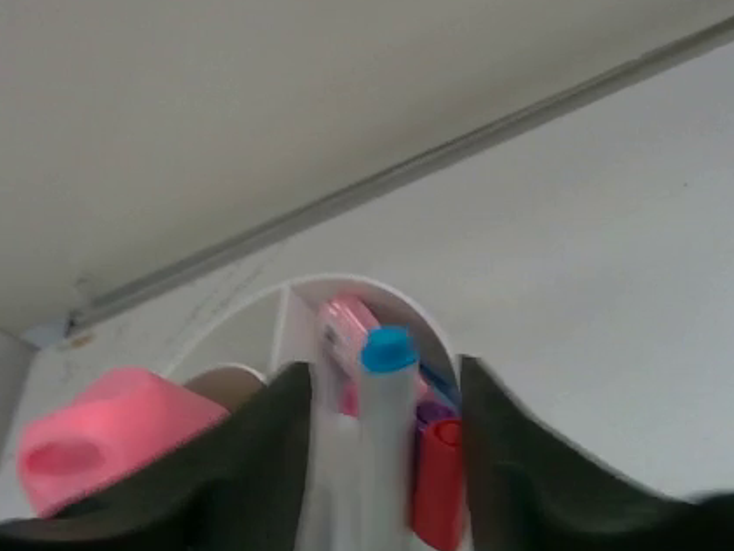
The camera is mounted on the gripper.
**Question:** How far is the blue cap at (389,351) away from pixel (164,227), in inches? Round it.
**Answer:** About 14in.

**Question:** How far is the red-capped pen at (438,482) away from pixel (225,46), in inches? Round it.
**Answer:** About 11in.

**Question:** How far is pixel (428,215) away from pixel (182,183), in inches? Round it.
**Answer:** About 7in.

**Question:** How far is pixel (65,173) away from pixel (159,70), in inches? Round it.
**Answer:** About 4in.

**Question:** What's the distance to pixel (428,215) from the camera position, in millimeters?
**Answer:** About 362mm.

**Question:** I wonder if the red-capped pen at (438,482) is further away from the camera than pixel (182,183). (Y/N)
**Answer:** N.

